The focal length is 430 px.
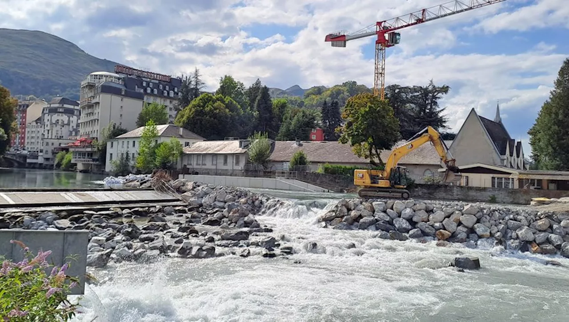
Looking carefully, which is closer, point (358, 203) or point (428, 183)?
point (358, 203)

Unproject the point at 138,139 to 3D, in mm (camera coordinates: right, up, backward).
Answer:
(-22132, 3311, -64938)

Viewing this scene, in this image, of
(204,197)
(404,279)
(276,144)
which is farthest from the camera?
(276,144)

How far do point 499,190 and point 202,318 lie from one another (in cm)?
2995

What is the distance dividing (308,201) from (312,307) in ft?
51.9

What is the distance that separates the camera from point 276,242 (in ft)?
54.6

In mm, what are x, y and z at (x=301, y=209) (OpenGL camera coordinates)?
(948, -2754, -24281)

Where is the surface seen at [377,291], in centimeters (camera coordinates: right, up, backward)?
(237, -335, -1095)

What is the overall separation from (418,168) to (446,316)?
114 ft

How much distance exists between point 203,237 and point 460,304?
35.6 ft

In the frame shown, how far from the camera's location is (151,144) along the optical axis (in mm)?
58812

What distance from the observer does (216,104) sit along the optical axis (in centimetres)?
7488

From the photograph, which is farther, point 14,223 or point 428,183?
point 428,183

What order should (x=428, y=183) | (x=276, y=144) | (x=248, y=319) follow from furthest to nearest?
(x=276, y=144) → (x=428, y=183) → (x=248, y=319)

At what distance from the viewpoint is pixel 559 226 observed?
17391 millimetres

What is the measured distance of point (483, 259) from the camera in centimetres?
1524

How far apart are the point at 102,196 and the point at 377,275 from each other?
64.7 feet

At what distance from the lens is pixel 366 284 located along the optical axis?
1158cm

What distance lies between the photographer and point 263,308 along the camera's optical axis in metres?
9.27

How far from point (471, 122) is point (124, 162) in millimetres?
48419

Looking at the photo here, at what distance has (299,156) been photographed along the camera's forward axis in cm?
4662

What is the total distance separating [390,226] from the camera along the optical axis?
63.3ft

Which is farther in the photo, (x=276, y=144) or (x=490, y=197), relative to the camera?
(x=276, y=144)
